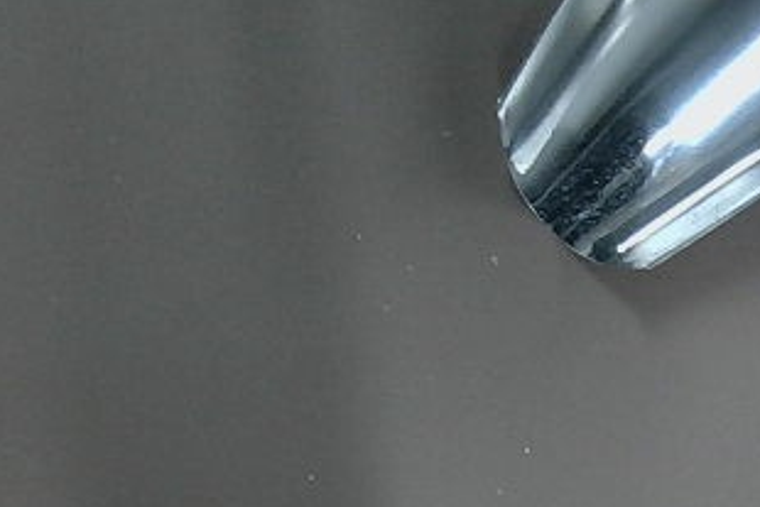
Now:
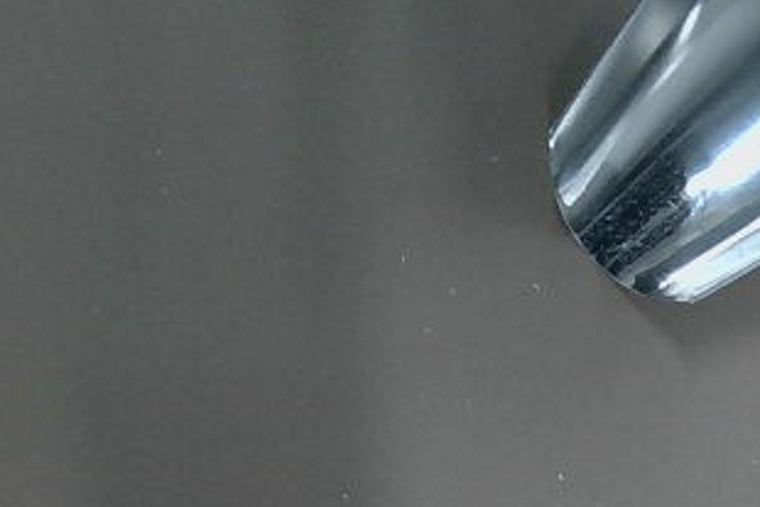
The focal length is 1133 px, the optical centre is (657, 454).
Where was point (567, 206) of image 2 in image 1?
[520, 175]
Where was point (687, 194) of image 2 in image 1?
[642, 160]
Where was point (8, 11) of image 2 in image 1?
out of view
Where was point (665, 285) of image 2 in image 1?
[623, 252]
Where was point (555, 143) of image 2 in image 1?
[505, 112]
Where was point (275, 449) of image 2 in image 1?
[240, 432]
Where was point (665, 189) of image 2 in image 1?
[619, 157]
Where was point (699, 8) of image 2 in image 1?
out of view
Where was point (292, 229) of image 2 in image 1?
[247, 210]
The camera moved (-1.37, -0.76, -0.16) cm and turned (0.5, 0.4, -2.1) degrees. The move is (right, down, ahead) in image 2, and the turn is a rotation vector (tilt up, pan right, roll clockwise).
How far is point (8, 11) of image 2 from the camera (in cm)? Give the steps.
Match in image 1: out of view, so can't triangulate
Depth ≈ 35.5 cm
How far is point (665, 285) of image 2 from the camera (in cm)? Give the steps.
Match in image 1: (623, 252)
Lens distortion: small
Corrected for the turn = (623, 252) rotated by (-0.5, -0.4, 2.1) degrees = (622, 261)
Shift in x = 622 − 665 = -43 px
Pixels from centre = 622 − 657 = -35 px
Depth = (focal length × move right − pixels from centre × move ahead) / shift = (1133 × (-1.37) − (-35) × (-0.16)) / (-43) = (-1552.21 − 5.6) / (-43) = -1557.81 / (-43) = 36.2 cm
